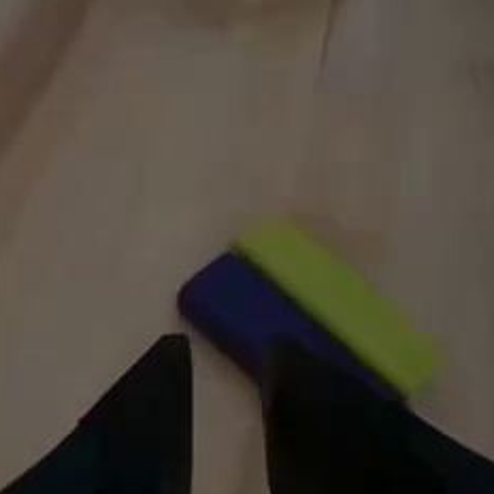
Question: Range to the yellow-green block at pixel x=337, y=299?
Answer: About 8.9 in.

